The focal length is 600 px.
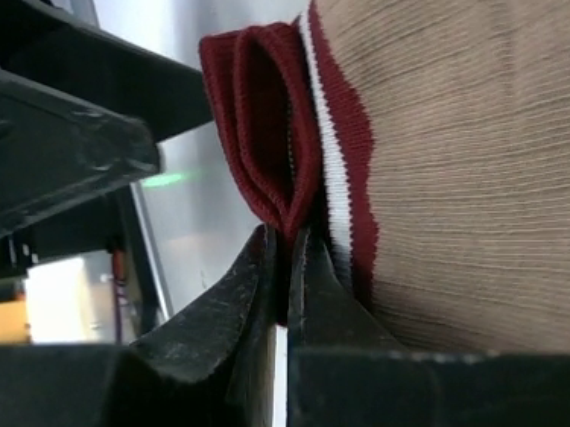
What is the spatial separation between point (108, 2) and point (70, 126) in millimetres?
330

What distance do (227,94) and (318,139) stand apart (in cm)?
2.6

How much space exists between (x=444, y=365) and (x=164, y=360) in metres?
0.044

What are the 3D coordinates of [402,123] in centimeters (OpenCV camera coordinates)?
(2.2, -1.7, 11.0)

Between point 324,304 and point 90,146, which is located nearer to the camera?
point 324,304

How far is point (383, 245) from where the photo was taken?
0.120 meters

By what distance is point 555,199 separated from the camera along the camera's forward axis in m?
0.083

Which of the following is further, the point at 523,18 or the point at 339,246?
the point at 339,246

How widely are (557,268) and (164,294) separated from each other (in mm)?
321

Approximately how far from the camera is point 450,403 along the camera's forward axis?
0.032 meters

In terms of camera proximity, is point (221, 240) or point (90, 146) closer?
point (90, 146)

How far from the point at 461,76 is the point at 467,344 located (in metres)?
0.047

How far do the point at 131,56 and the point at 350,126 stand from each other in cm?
11.3

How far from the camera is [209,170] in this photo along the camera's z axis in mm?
253

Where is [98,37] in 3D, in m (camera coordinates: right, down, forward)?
(-0.065, -0.061, 0.206)

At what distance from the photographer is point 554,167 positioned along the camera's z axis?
0.082 meters

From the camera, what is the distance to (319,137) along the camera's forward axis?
0.438ft

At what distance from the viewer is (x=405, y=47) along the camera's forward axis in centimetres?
10.4

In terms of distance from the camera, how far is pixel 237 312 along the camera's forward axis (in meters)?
0.091

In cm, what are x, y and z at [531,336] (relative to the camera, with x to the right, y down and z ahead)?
(3.8, 1.9, 9.3)

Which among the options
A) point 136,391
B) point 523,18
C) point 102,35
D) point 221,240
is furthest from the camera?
point 221,240

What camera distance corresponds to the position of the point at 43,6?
208 mm

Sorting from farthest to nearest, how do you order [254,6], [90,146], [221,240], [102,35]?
1. [221,240]
2. [102,35]
3. [254,6]
4. [90,146]
